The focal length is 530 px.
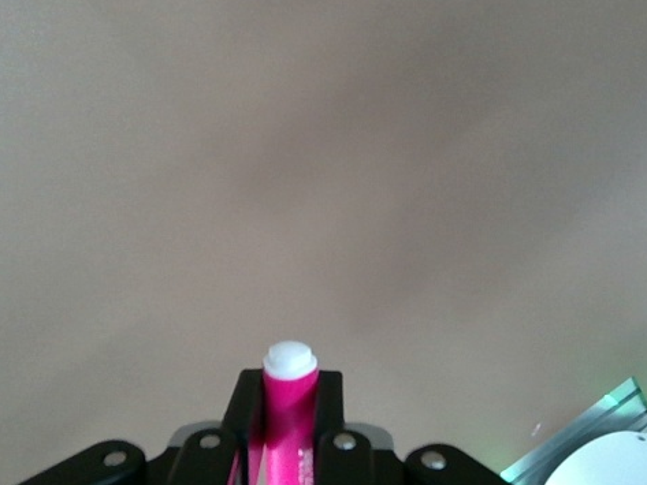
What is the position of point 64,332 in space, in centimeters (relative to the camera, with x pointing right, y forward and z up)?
(-16.6, 34.4, -5.8)

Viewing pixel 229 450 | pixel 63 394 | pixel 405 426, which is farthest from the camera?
pixel 405 426

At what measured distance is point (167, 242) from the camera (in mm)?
337

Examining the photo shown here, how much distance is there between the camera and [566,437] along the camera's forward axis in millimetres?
533

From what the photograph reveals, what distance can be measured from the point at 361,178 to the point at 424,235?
2.75 inches

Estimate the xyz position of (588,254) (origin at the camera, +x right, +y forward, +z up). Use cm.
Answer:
(22.2, 43.9, -1.0)

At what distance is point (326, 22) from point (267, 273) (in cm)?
16.8

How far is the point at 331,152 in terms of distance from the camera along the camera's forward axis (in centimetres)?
34.0

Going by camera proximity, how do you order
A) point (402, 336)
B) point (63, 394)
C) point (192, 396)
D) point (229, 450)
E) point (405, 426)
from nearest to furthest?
1. point (229, 450)
2. point (63, 394)
3. point (192, 396)
4. point (402, 336)
5. point (405, 426)

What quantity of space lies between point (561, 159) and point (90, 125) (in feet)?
1.066

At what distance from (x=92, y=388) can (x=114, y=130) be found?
0.593 ft

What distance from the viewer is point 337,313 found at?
0.395m

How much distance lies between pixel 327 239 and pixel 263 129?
90mm

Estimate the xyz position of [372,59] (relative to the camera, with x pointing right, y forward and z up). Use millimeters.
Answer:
(31, 322, 114)

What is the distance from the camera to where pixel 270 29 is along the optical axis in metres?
0.299

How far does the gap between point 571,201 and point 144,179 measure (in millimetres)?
316

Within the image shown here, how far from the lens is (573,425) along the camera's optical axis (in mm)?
528

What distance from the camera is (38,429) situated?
36.9 cm

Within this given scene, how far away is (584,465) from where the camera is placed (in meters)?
0.517

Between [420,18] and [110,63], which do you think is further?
[420,18]

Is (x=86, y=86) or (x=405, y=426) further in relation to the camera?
(x=405, y=426)

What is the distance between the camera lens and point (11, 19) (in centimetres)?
26.5

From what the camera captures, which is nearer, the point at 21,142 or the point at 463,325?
the point at 21,142
